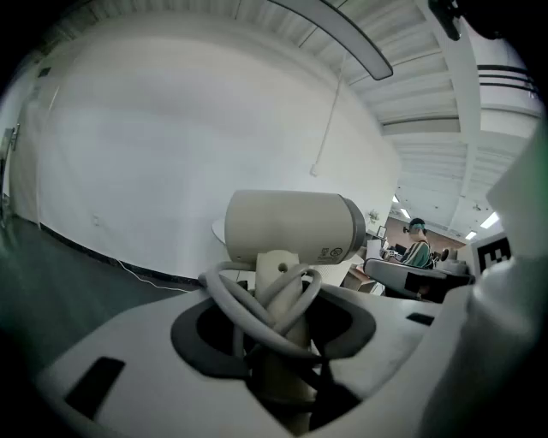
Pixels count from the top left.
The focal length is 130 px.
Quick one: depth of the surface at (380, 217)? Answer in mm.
about 1871 mm
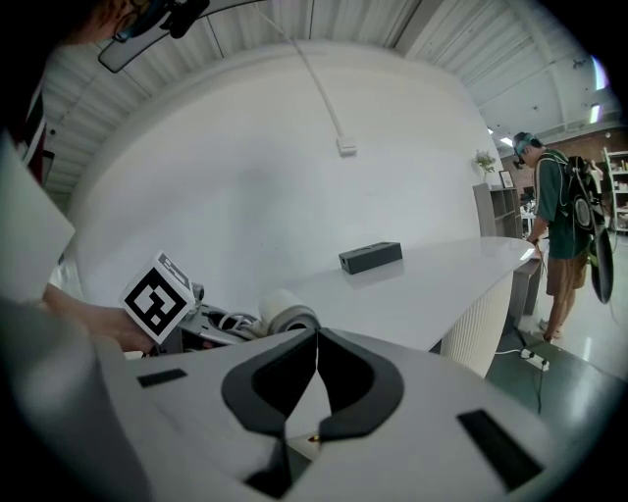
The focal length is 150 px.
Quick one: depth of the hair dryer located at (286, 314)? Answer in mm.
about 169 mm
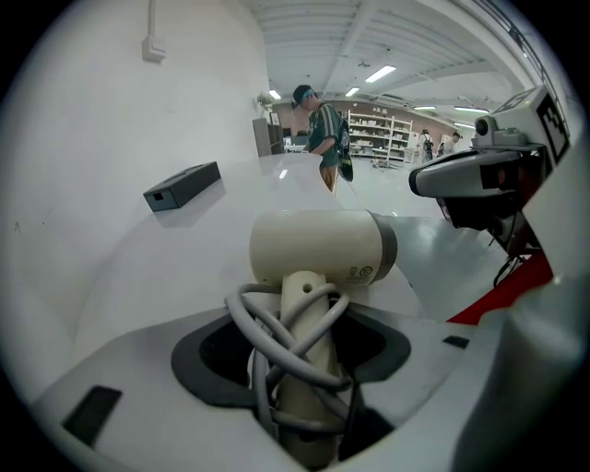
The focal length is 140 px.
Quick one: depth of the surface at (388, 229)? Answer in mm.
about 112 mm
